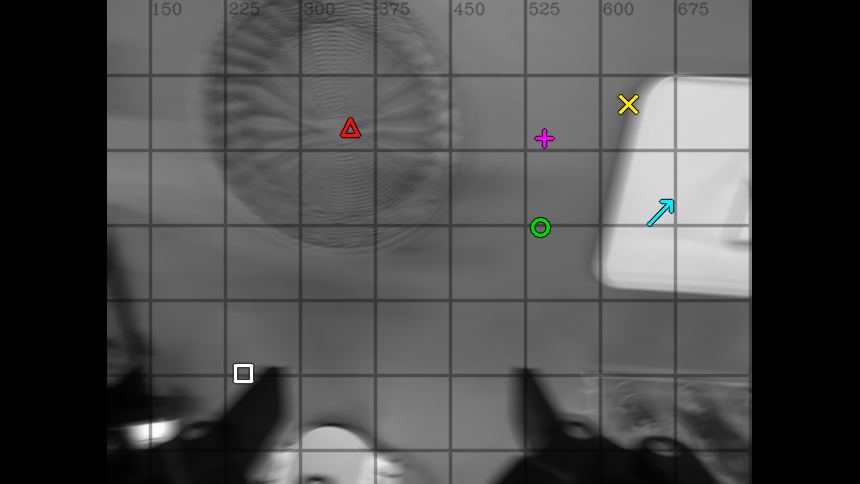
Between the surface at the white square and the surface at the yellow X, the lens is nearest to the surface at the yellow X.
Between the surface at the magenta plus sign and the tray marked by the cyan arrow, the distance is 18 cm.
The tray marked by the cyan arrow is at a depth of 49 cm.
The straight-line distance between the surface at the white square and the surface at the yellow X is 67 cm.
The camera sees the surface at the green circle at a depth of 51 cm.
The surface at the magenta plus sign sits 47 cm from the camera.
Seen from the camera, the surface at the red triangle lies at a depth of 46 cm.
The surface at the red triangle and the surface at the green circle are 27 cm apart.
